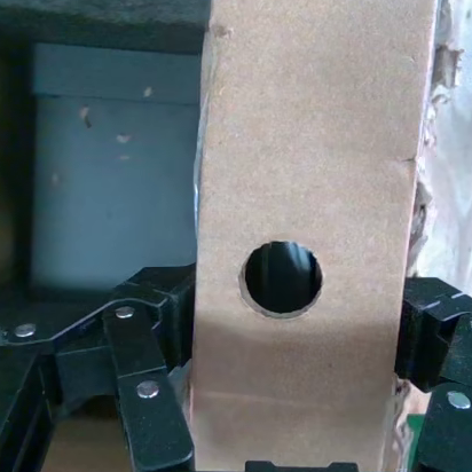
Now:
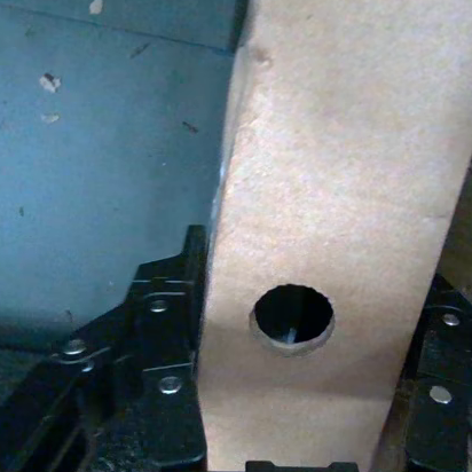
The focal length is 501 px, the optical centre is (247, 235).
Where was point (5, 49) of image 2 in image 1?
[99, 122]
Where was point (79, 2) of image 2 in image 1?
[139, 91]
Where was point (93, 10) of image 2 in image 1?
[146, 94]
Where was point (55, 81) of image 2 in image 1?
[126, 136]
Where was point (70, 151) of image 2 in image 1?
[137, 176]
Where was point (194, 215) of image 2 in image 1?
hidden
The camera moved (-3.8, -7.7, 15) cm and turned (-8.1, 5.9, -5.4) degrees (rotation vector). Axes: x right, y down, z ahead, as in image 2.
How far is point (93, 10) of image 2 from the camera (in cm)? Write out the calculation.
In image 1: (146, 94)
Lens distortion: small
Without the rotation = (146, 94) rotated by (8.1, -5.9, 5.4) degrees = (102, -3)
Disparity in y = -3 − 10 = -13 px
Pixels from centre = -3 − 235 = -238 px
Depth = (focal length × move down − pixels from centre × move ahead) ÷ disparity = (501 × (-7.7) − (-238) × 15) ÷ (-13) = (-3857.7 − (-3570)) ÷ (-13) = -287.7 ÷ (-13) = 22.1 cm
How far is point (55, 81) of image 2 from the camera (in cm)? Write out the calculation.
In image 1: (126, 136)
Lens distortion: small
Without the rotation = (126, 136) rotated by (8.1, -5.9, 5.4) degrees = (78, 41)
Disparity in y = 41 − 81 = -40 px
Pixels from centre = 41 − 235 = -194 px
Depth = (focal length × move down − pixels from centre × move ahead) ÷ disparity = (501 × (-7.7) − (-194) × 15) ÷ (-40) = (-3857.7 − (-2910)) ÷ (-40) = -947.7 ÷ (-40) = 23.7 cm
